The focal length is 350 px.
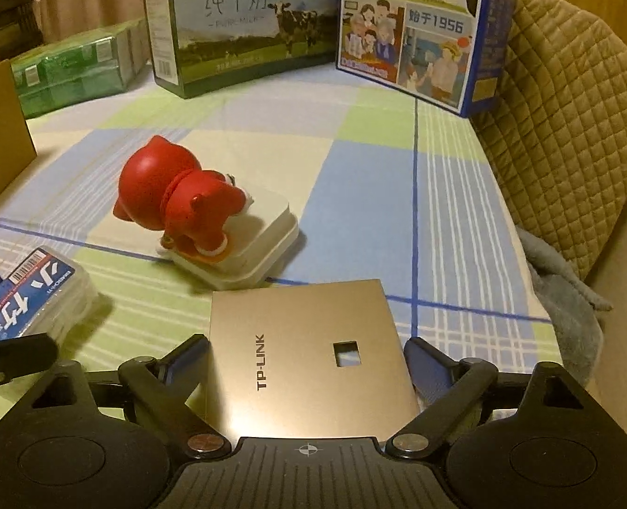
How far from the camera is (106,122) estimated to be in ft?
1.179

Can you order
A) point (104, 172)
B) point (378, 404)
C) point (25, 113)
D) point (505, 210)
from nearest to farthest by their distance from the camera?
1. point (378, 404)
2. point (505, 210)
3. point (104, 172)
4. point (25, 113)

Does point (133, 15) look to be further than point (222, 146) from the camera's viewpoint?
Yes

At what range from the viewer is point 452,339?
0.549 ft

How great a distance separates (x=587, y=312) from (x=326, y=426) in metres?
0.543

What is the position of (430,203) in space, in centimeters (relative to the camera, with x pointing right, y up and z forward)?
(8.7, 3.8, 24.8)

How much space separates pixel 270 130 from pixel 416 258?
0.199 meters

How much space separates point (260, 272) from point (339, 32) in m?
0.431

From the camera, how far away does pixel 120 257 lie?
202 mm

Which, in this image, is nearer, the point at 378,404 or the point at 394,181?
the point at 378,404

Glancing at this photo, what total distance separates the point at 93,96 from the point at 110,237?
0.371 m

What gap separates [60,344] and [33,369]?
0.030m

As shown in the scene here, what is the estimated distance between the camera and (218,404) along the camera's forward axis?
0.120m

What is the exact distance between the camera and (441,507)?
0.040 meters

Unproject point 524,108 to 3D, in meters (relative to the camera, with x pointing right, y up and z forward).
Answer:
(0.319, 0.220, 0.423)

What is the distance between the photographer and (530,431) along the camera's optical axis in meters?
0.053

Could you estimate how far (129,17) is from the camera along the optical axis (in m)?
1.139

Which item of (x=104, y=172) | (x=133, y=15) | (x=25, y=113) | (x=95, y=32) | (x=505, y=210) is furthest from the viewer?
(x=133, y=15)

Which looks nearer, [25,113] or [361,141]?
[361,141]

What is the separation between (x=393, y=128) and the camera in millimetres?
337

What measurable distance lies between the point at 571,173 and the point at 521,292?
1.490ft

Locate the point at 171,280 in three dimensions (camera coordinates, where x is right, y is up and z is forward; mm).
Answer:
(-82, -15, 190)

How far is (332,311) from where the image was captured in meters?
0.148
